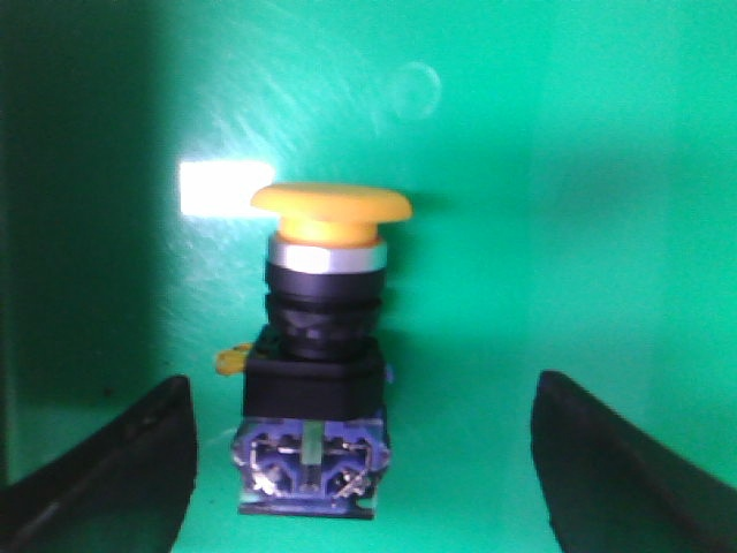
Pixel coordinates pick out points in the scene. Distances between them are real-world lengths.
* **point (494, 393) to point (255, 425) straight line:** 0.07 m.
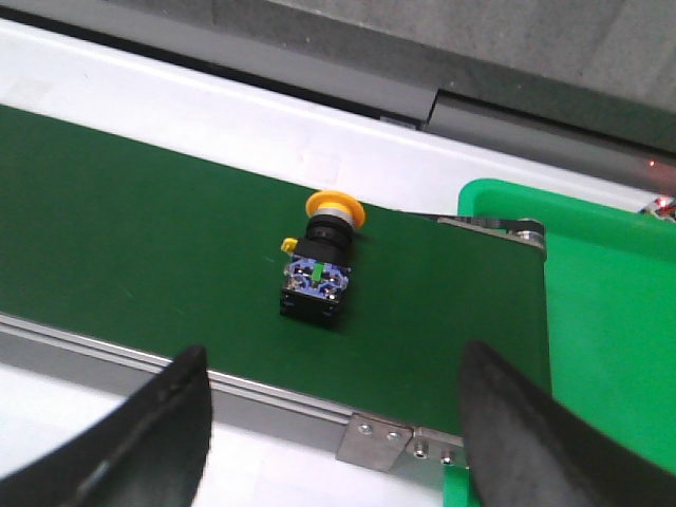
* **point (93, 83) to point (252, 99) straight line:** 0.15 m.
